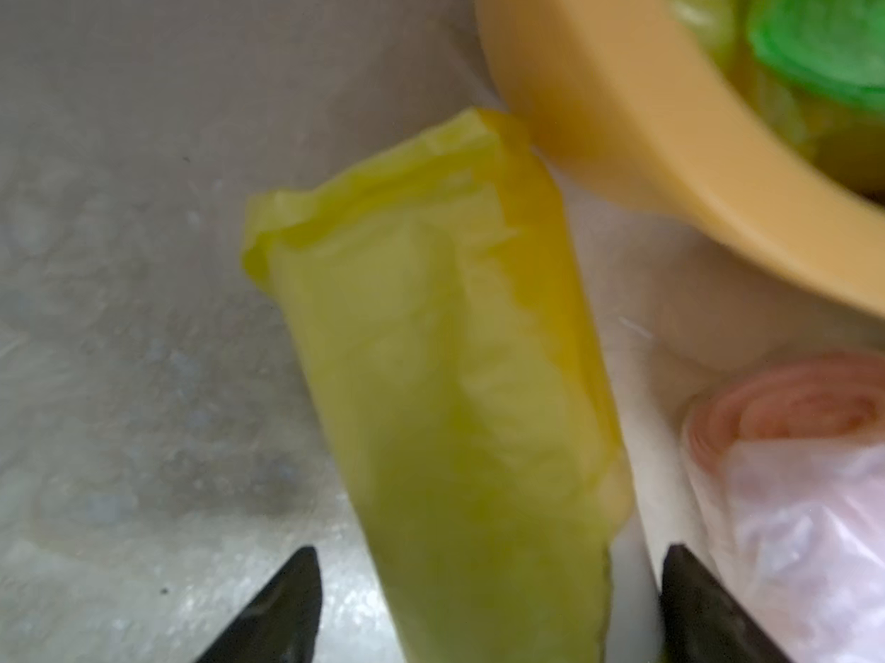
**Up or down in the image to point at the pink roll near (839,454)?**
Up.

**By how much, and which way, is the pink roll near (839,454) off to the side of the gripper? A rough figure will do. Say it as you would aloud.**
Right: six centimetres.

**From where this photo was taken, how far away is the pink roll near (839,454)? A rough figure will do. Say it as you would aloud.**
Eight centimetres.

